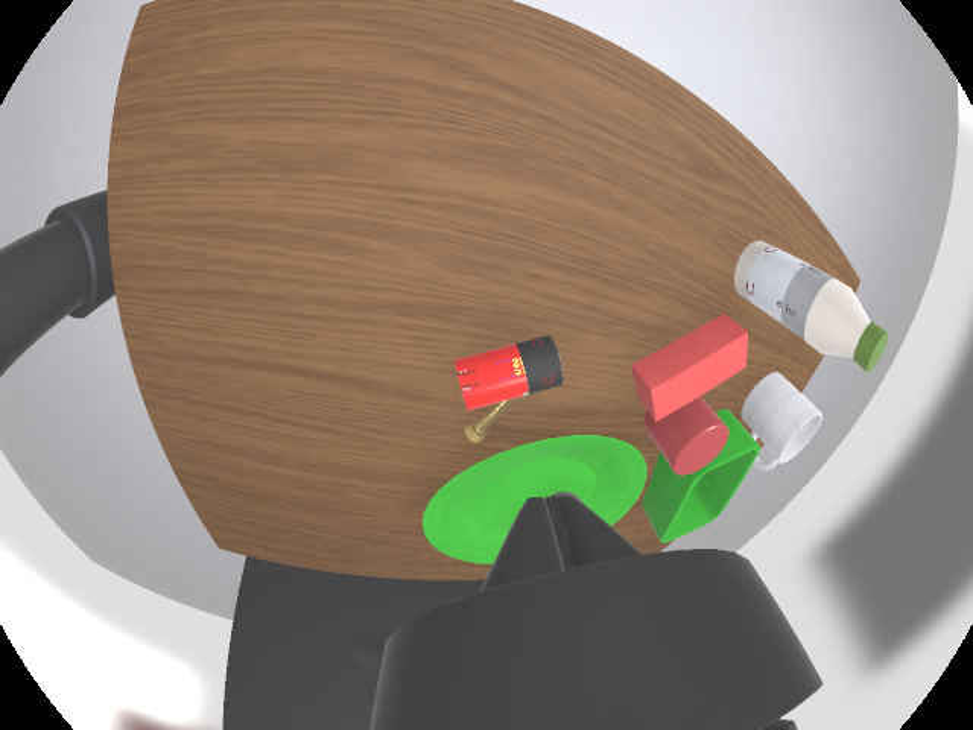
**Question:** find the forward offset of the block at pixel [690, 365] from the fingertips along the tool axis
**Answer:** 4.9 in

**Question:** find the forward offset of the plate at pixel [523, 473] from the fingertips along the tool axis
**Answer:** 6.5 in

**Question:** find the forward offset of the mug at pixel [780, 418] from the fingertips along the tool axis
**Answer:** 5.7 in

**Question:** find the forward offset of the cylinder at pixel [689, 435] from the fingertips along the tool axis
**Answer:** 4.7 in

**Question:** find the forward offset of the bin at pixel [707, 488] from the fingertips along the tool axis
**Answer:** 8.2 in

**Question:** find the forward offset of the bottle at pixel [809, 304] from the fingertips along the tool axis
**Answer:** 2.8 in

